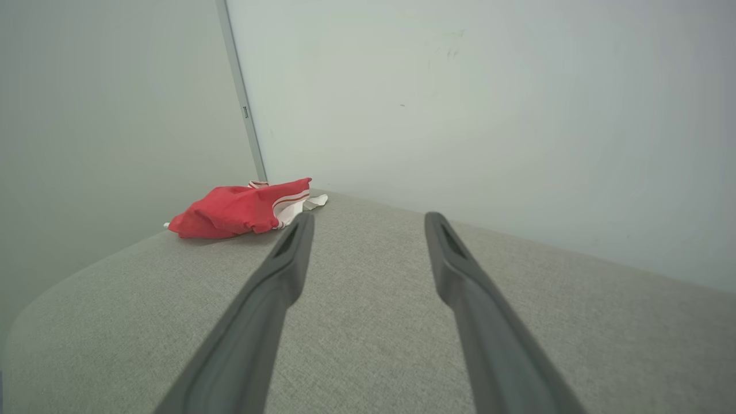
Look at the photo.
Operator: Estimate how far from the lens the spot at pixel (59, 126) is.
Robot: Close to 61.2 cm.
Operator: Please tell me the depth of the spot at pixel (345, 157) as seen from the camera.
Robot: It's 78.2 cm away.
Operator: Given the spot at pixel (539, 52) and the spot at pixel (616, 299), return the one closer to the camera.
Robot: It's the spot at pixel (616, 299).
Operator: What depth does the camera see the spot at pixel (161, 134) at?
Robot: That's 78.5 cm.
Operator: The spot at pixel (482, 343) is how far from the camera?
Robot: Looks like 6.3 cm.
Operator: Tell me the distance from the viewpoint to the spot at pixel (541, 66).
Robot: It's roughly 44.0 cm from the lens.
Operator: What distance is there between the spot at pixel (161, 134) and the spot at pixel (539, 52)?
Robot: Looks like 92.5 cm.
